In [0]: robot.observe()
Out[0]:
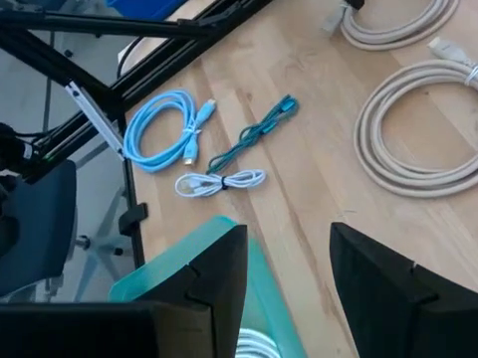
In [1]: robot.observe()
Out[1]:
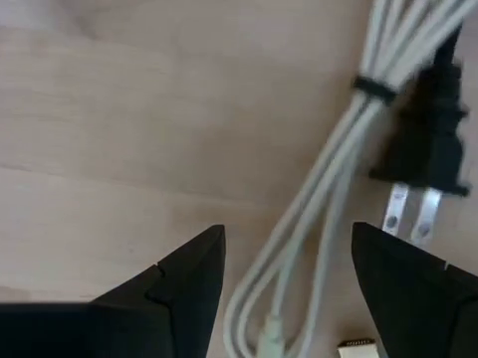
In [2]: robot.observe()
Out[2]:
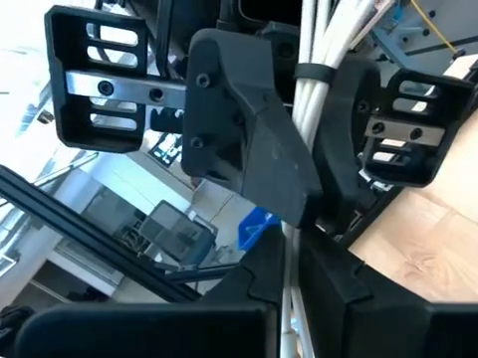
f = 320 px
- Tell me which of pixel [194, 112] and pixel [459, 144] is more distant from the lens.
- That would be pixel [459, 144].
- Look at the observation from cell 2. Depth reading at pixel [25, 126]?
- Depth: 378.9 cm.
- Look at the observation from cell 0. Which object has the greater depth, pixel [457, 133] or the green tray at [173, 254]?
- The green tray at [173, 254], it's more distant.
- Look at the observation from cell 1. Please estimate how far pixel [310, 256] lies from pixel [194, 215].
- It comes to 4.5 cm.
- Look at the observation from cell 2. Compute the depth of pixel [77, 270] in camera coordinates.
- It's roughly 437.6 cm from the lens.
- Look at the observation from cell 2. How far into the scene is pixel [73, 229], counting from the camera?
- 55.1 cm.
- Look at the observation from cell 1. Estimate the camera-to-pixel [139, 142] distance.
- Roughly 11.3 cm from the viewpoint.
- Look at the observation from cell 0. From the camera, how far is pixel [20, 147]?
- It's about 67.1 cm away.
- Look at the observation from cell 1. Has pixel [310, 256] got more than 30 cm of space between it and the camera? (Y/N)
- N
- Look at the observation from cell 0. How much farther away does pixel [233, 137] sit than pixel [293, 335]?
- The gap is 14.1 cm.
